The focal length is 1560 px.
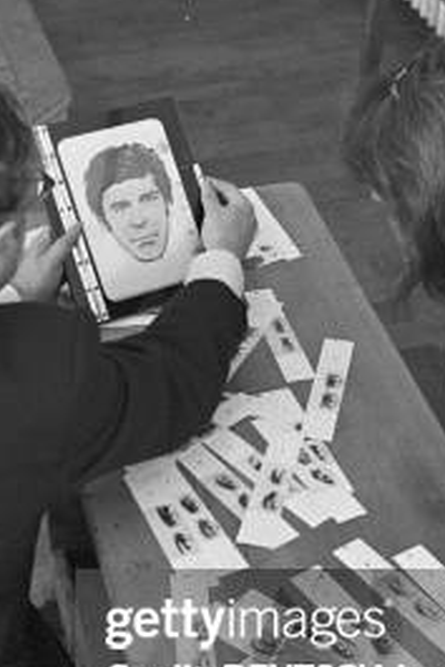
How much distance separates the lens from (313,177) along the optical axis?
4320 mm

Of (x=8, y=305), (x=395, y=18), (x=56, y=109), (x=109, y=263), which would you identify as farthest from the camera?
(x=395, y=18)

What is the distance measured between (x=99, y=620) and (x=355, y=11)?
3.40m

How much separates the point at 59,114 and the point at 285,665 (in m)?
2.62

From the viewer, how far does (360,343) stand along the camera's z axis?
220 cm

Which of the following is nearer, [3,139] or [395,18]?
[3,139]

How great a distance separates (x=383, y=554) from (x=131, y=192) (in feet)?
2.16

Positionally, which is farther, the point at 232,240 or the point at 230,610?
the point at 232,240

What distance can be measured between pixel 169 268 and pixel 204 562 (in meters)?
0.52

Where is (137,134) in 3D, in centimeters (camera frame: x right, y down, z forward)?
(-12, -28, 220)

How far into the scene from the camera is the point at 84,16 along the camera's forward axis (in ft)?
16.8

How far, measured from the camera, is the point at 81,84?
474 centimetres

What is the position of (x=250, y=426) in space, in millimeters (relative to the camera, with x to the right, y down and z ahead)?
(36, 121, 2022)

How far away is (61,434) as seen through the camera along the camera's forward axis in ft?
5.52

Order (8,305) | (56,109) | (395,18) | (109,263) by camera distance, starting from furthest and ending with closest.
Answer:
(395,18) > (56,109) > (109,263) > (8,305)

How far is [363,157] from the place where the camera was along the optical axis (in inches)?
77.4

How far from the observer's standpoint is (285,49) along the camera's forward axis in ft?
16.2

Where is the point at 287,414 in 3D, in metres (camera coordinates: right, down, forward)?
(0.09, 0.11, 2.05)

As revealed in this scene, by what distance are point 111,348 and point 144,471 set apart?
0.17m

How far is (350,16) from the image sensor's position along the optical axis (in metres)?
5.16

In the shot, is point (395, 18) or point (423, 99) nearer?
point (423, 99)

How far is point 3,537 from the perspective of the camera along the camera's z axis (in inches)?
66.0

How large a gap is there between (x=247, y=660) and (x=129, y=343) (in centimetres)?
45
